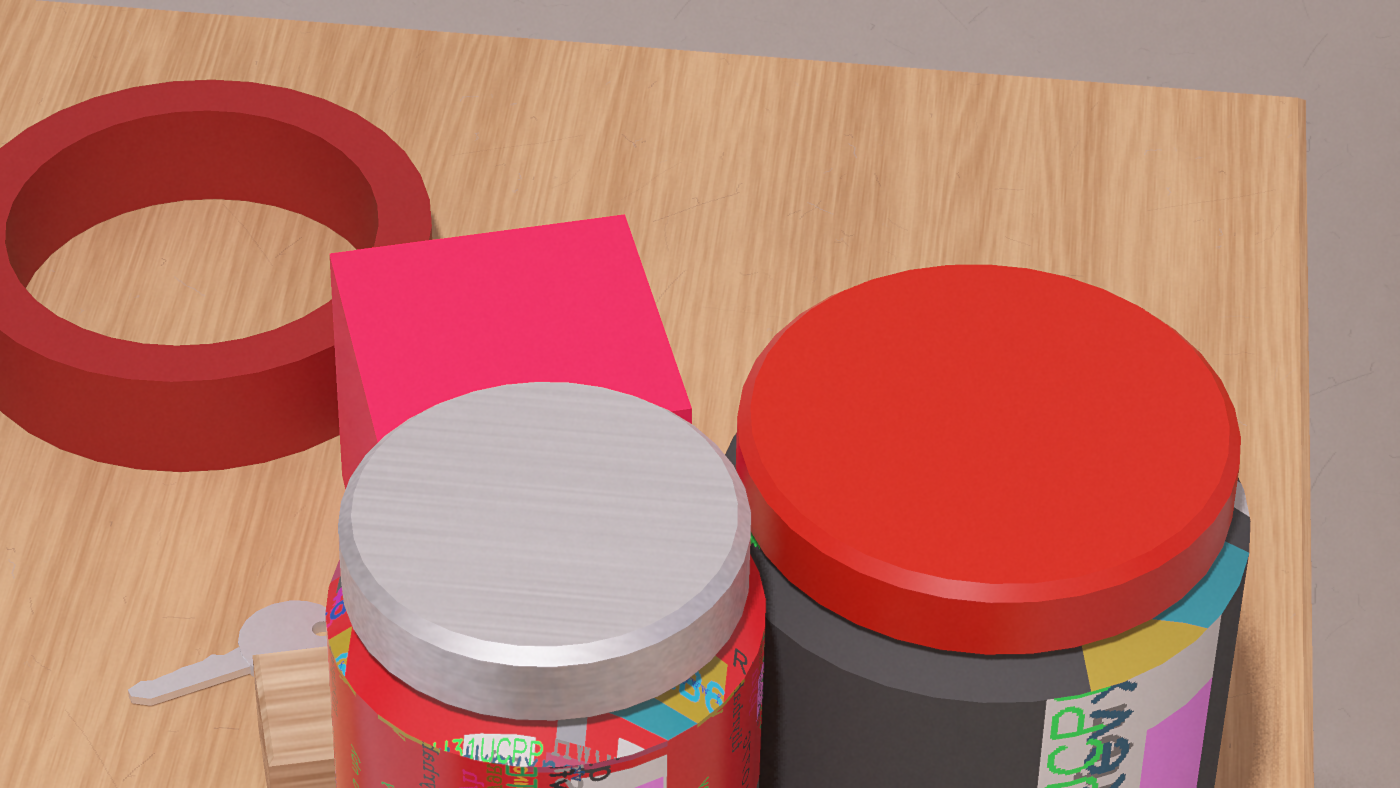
Of the surface at (521, 696) and the key at (253, 639), the one with the larger depth is the key at (253, 639).
In the depth comparison of the jar at (991, 538) and the surface at (415, 398), the closer one is the jar at (991, 538).
The 3D distance between the surface at (1333, 365) and the key at (253, 639) comes to 153.6 cm.
In camera coordinates, the surface at (1378, 76) has a depth of 243.3 cm.
The surface at (1350, 272) sits 229.3 cm from the camera.
Between the surface at (1243, 628) and the surface at (1333, 365), the object deeper in the scene is the surface at (1333, 365).
From where the picture was taken, the surface at (1316, 633) is about 207.4 cm away.
